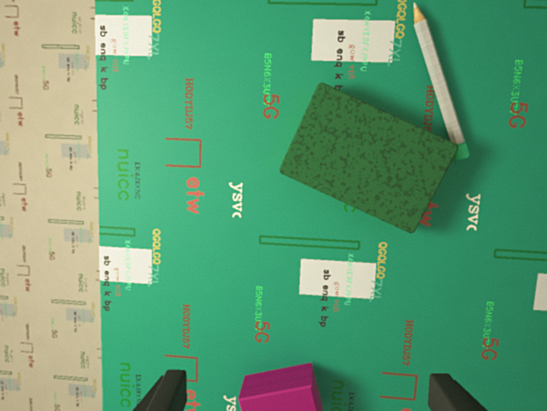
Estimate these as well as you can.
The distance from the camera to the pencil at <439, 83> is 274 millimetres.
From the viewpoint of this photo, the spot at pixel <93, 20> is 907 millimetres away.
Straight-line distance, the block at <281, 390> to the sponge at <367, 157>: 165 millimetres.
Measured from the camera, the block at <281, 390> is 288 millimetres away.
